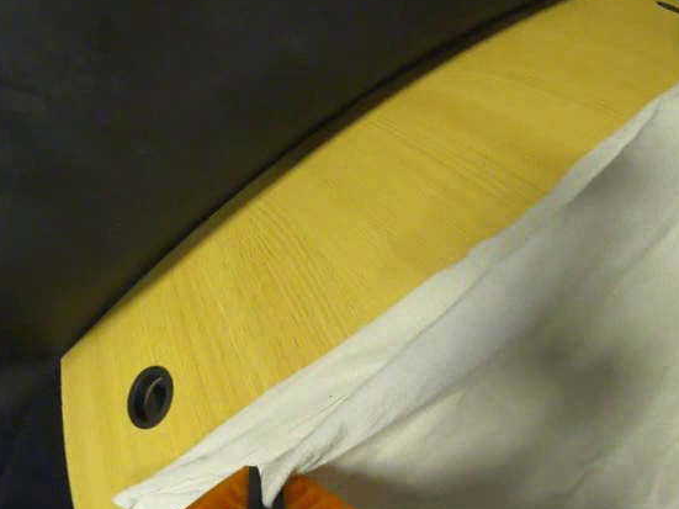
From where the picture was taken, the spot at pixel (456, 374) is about 5.7in away.
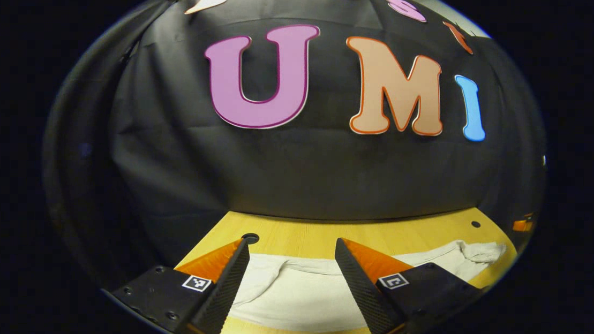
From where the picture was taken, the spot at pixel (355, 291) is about 3.0in away.
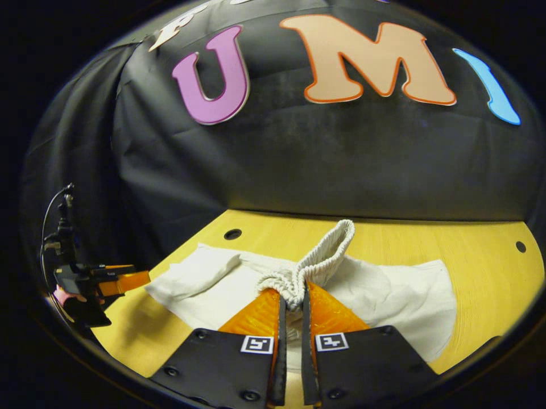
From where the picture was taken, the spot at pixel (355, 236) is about 16.9in away.
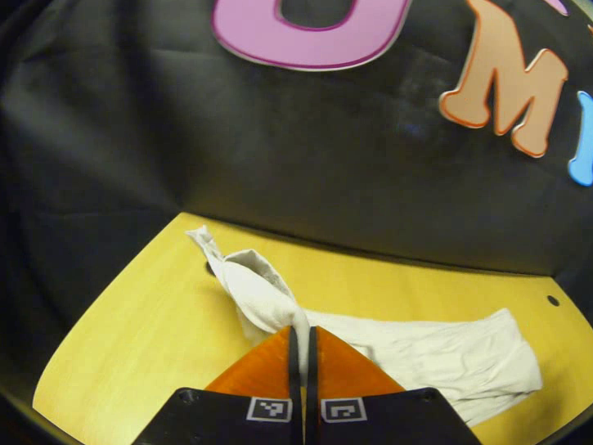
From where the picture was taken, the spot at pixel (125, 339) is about 9.0in away.
